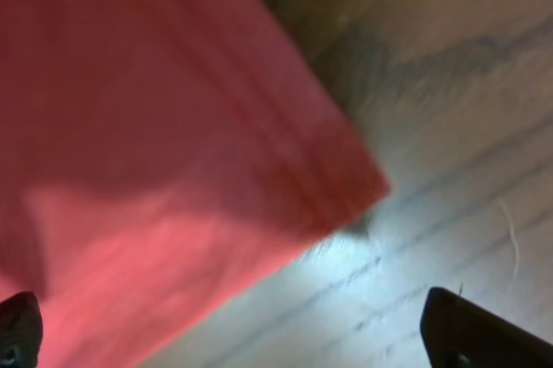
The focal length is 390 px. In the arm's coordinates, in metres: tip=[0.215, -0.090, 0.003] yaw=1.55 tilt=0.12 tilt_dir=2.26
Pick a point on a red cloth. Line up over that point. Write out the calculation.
Red cloth: pixel (107, 156)
Spot straight below the gripper: (221, 278)
Error right in the picture ≈ -0.029 m
Error up in the picture ≈ 0.038 m
Picture right, in the arm's axes = (cos(yaw), sin(yaw)) = (cos(1.55), sin(1.55)) = (0.021, 1.000)
Picture up, in the arm's axes = (-sin(yaw), cos(yaw)) = (-1.000, 0.021)
Move = error right × picture right + error up × picture up = -0.029 × (0.021, 1.000) + 0.038 × (-1.000, 0.021) = (-0.039, -0.028) m
New position = tip + move = (0.215, -0.090) + (-0.039, -0.028) = (0.176, -0.118) m
Length of the move = √((-0.039)² + (-0.028)²) = 0.048 m
Lined up to begin with (within 0.02 m)? 0.048 ≥ 0.02, so no
